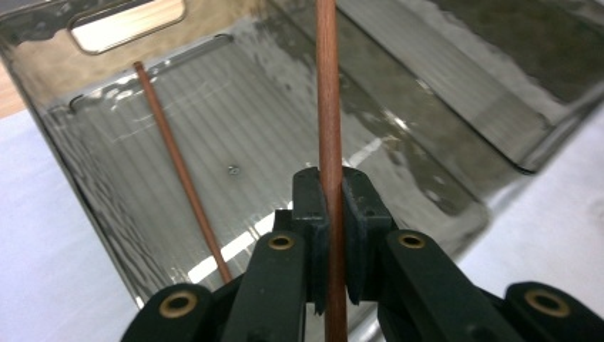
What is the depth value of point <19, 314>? 17.7 cm
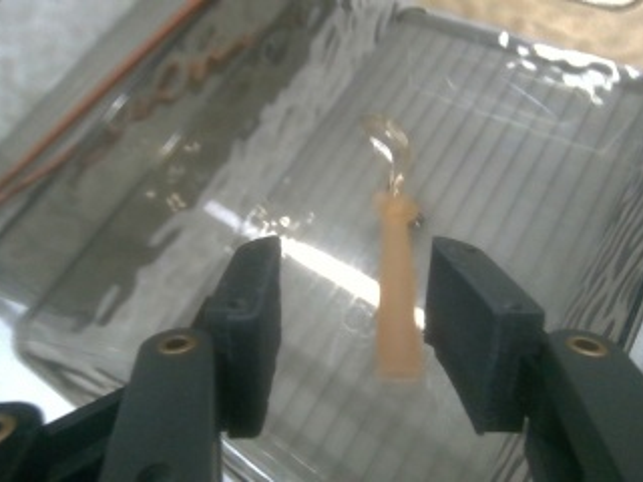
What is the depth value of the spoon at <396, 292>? 19.4 cm
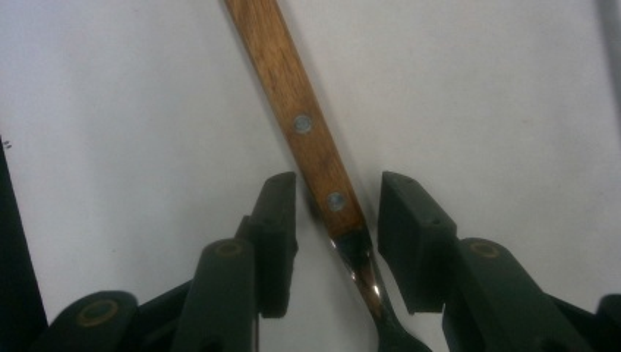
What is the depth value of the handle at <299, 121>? 10.2 cm
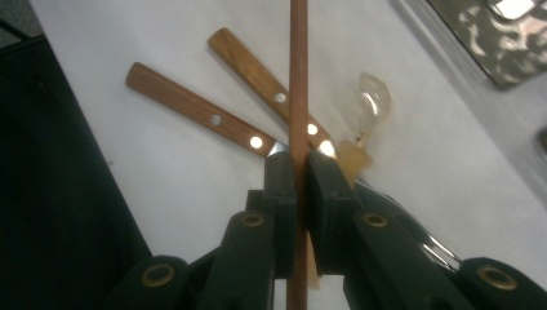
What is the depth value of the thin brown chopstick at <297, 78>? 9.4 cm
